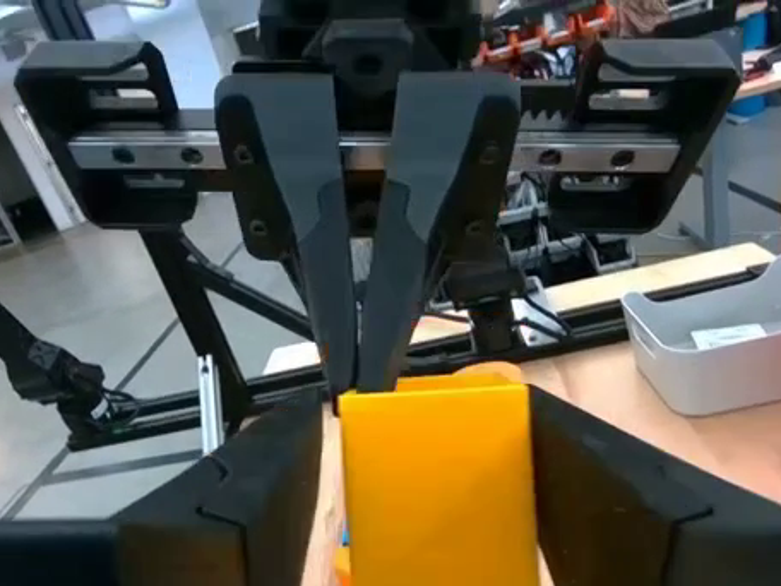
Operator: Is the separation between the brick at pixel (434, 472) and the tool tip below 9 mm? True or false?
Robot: False
